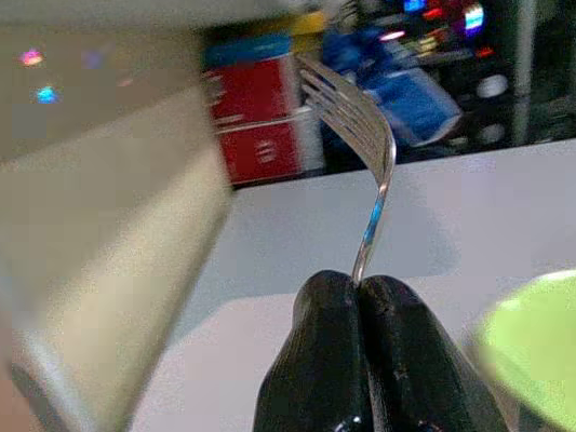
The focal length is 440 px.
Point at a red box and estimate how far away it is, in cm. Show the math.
Position in the image: (259, 151)
Endpoints: (224, 157), (296, 146)
Apparent size = √((296 - 224)² + (157 - 146)²) = 73 px
Physical size ≈ 13.7 cm
Depth = focal length × physical size / apparent size = 440 × 13.7 / 73 = 82.6 cm
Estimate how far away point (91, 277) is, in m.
0.384
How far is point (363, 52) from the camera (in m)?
0.843
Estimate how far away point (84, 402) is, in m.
0.343
